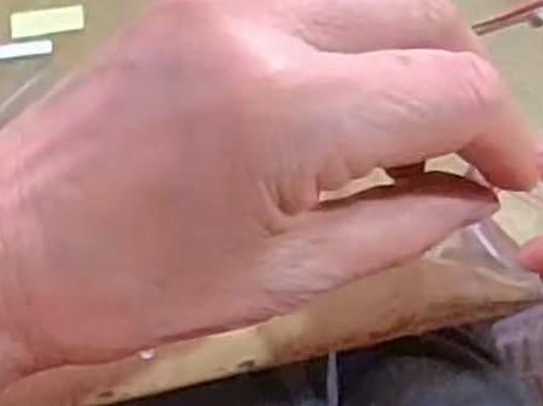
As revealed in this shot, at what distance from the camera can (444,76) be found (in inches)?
6.71

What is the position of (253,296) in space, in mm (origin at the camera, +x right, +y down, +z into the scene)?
(-4, 19, 187)

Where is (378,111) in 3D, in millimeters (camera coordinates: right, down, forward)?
(20, -17, 163)

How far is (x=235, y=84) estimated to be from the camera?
159mm

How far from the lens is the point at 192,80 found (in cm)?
16.3

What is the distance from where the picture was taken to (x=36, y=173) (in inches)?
7.11

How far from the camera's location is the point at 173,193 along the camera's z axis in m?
0.165

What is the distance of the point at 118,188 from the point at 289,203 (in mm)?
32

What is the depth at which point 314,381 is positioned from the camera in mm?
571

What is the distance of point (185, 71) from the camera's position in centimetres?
16.5

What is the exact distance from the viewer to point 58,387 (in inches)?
12.65

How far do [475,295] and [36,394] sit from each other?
160 millimetres

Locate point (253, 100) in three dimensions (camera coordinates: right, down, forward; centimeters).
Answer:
(-0.3, -1.8, 15.9)

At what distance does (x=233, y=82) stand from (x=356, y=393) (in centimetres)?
52.7

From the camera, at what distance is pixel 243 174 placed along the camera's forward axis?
162 millimetres
